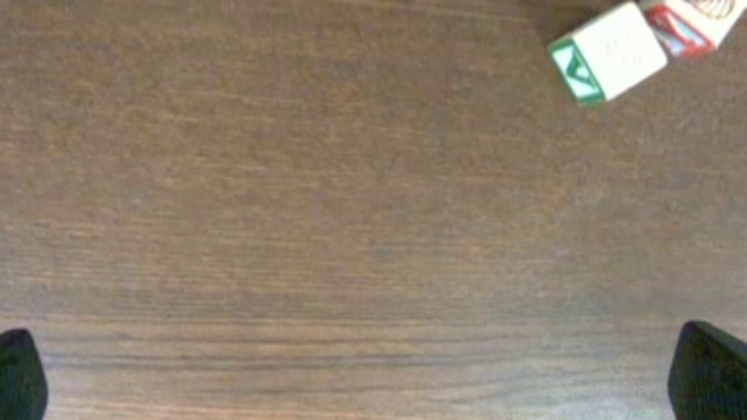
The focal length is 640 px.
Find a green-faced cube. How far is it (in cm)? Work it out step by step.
Location: (608, 54)
Edge pixels: (564, 80), (650, 32)
Size in pixels = √((650 − 564)² + (80 − 32)²) = 98 px
True size ≈ 3.9 cm
Distance from the camera = focal length × true size / size in pixels = 640 × 3.9 / 98 = 25.5 cm
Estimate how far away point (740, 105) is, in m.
0.29
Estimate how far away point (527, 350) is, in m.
0.28
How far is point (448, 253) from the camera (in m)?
0.28
